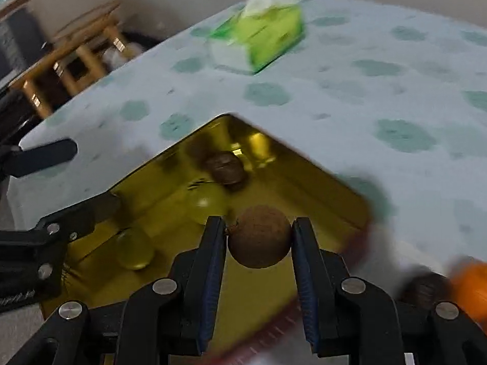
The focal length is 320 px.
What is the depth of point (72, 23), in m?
2.12
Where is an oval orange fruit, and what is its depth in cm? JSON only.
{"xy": [478, 286], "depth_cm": 14.4}
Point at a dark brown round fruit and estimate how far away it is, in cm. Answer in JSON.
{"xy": [261, 233], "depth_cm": 11.1}
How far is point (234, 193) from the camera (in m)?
0.28
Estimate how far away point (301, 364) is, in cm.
16.6
